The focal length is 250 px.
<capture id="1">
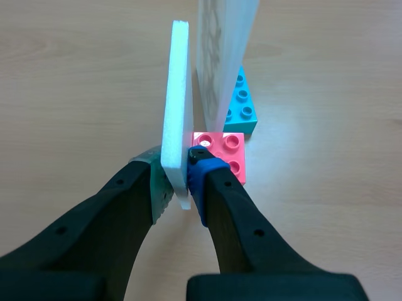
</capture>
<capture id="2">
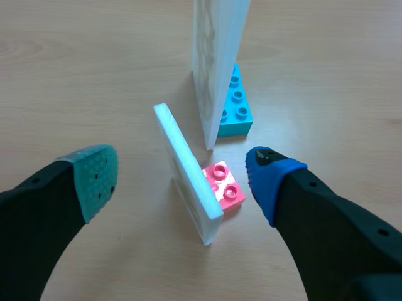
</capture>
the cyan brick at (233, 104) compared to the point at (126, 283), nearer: The point at (126, 283)
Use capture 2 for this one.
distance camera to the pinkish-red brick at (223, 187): 17.9 centimetres
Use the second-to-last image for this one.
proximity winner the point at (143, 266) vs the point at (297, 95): The point at (143, 266)
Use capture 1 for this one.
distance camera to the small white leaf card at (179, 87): 8.1 centimetres
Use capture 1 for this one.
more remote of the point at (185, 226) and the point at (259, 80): The point at (259, 80)
